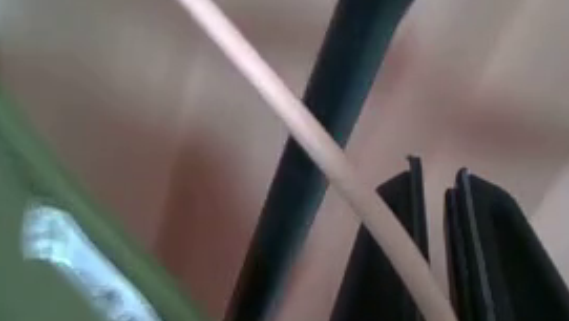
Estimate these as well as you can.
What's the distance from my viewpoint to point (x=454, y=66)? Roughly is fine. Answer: 443 millimetres
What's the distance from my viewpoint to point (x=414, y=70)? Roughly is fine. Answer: 446 millimetres
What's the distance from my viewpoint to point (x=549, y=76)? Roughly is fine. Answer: 446 millimetres
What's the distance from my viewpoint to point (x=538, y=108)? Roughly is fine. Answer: 463 millimetres
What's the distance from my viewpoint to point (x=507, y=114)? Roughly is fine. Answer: 468 millimetres
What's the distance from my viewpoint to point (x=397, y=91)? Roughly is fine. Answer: 459 millimetres
